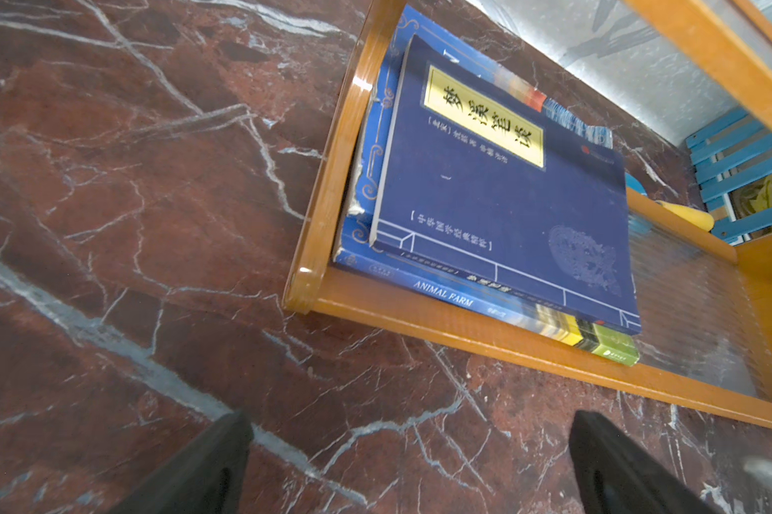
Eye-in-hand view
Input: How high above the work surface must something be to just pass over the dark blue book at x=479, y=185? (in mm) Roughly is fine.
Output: 58 millimeters
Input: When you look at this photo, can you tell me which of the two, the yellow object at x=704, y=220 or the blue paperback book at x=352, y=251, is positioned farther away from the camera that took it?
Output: the yellow object
